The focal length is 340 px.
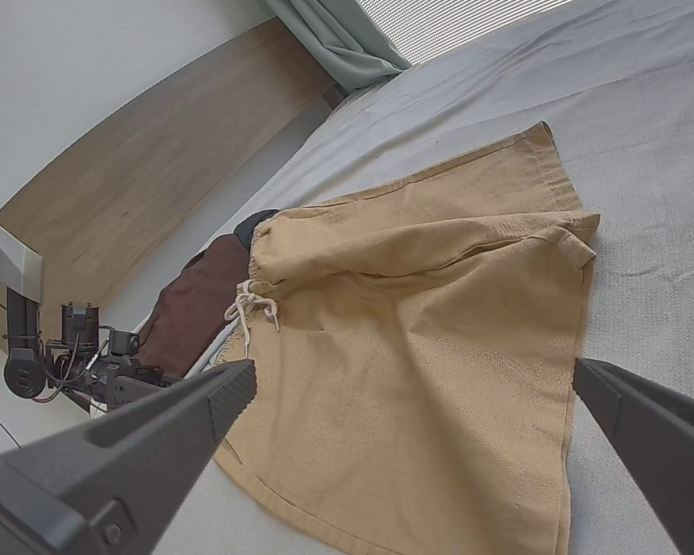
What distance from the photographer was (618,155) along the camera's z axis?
9.50 inches

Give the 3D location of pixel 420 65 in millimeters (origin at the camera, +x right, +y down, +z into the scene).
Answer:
(244, -744, 1046)

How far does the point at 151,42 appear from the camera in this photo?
937 mm

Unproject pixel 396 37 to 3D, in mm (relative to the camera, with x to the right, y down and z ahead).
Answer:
(164, -901, 1086)

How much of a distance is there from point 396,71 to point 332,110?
373 mm

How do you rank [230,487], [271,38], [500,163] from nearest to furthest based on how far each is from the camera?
[230,487], [500,163], [271,38]

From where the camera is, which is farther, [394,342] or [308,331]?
[308,331]

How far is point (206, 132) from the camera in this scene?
1052 millimetres

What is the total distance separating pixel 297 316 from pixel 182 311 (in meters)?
0.277

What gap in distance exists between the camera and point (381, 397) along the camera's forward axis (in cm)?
26.5

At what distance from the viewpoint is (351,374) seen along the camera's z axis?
0.970ft

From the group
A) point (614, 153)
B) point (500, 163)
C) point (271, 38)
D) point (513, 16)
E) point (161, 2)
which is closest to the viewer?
point (614, 153)

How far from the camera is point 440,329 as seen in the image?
234mm

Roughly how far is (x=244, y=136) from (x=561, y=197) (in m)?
1.115

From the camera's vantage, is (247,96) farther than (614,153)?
Yes

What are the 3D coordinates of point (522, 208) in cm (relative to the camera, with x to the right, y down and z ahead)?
(16.1, -5.9, 28.5)

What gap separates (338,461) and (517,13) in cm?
126.0

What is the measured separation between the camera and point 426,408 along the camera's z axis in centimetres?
23.2

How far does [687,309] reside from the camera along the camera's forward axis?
0.142 meters

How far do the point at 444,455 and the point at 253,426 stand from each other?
21.8 cm

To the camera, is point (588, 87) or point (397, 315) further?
point (588, 87)

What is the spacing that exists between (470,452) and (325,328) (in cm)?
20.8

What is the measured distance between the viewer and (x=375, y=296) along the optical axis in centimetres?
34.0
